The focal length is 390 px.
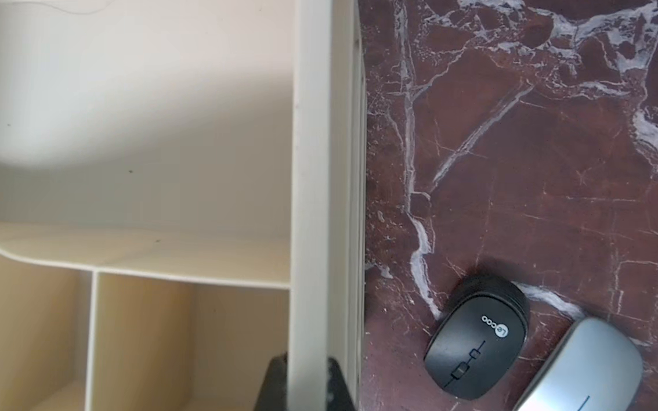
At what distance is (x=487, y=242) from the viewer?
0.357 meters

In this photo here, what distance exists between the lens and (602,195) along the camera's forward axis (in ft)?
1.129

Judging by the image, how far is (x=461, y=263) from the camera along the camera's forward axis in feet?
1.182

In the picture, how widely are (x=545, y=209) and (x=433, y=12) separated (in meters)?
0.188

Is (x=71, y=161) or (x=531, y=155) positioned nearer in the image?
(x=71, y=161)

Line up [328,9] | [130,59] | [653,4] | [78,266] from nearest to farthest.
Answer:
1. [328,9]
2. [78,266]
3. [130,59]
4. [653,4]

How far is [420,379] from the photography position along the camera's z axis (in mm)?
371

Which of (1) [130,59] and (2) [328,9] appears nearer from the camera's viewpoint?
(2) [328,9]

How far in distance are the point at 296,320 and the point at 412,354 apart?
31.7 cm

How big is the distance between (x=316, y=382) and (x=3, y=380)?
0.427 feet

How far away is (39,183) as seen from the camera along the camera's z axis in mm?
156

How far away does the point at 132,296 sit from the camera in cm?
12.6

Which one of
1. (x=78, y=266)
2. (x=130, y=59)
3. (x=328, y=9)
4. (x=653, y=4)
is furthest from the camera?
(x=653, y=4)

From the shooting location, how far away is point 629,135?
338 mm

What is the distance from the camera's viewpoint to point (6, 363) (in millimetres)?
139

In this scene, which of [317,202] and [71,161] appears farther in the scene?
[71,161]

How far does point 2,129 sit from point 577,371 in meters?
0.406

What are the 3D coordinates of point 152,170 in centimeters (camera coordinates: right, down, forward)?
(-7.1, -1.4, 15.2)

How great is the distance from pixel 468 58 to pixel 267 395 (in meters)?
0.336

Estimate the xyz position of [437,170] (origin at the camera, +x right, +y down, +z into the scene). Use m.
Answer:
(0.095, -0.031, 0.357)

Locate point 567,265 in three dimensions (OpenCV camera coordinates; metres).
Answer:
(0.198, 0.044, 0.352)

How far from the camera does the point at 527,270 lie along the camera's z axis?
1.166 feet

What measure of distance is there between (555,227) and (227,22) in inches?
12.60
